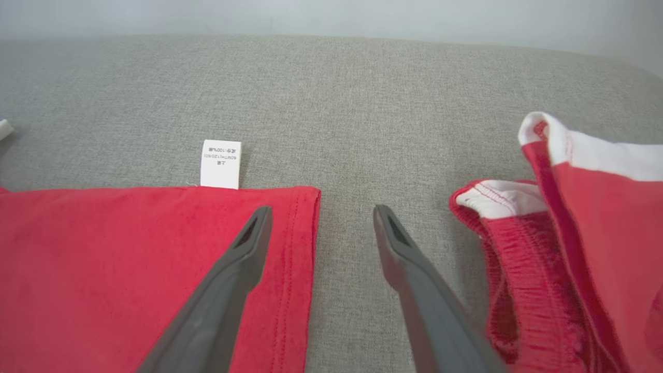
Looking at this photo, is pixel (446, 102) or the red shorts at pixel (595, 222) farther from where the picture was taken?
pixel (446, 102)
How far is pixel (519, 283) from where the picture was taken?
approximately 10.4 centimeters
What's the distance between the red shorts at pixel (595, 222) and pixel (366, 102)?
approximately 16.1 centimeters
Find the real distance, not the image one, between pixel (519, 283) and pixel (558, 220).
approximately 3.0 centimeters
